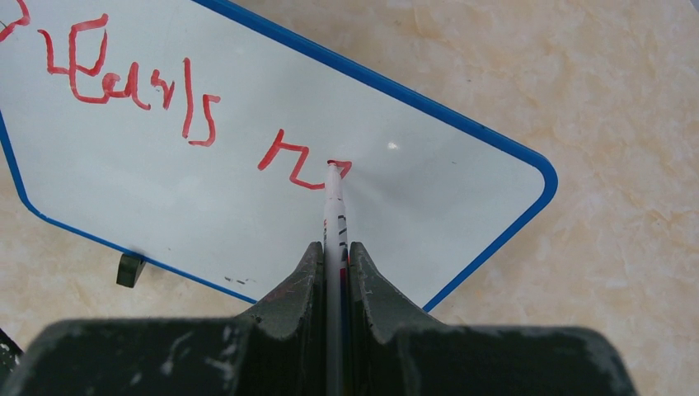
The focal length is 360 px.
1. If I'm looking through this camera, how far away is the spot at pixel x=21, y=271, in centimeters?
29.9
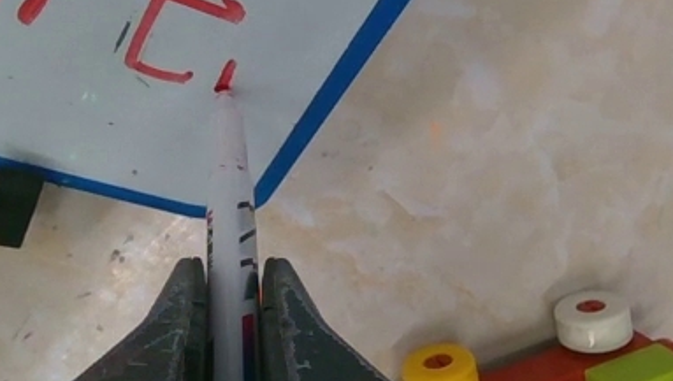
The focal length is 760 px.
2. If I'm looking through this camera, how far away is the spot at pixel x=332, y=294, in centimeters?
28.0
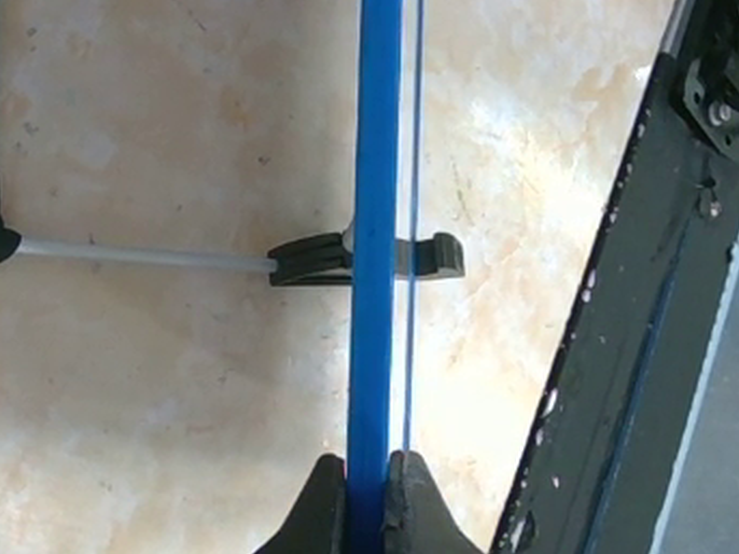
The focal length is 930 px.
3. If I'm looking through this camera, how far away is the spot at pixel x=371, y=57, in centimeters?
13.7
